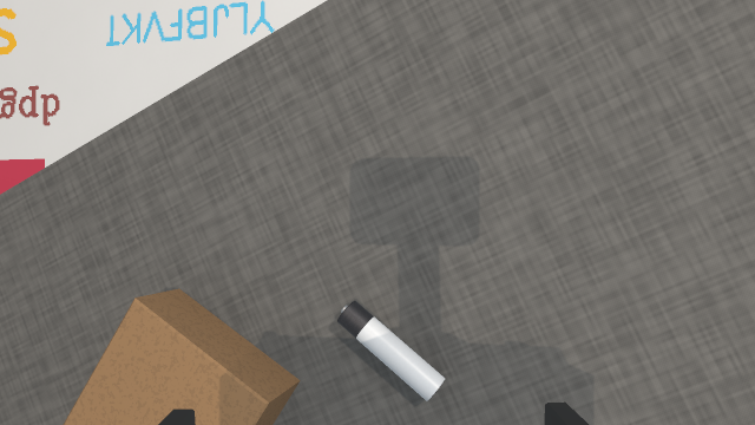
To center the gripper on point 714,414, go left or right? Right.
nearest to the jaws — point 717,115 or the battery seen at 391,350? The battery seen at 391,350.
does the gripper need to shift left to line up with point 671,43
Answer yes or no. No.
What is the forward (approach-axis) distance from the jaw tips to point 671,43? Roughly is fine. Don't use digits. Seven centimetres.
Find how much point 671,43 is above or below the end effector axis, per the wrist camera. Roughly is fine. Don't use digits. Ten centimetres up.
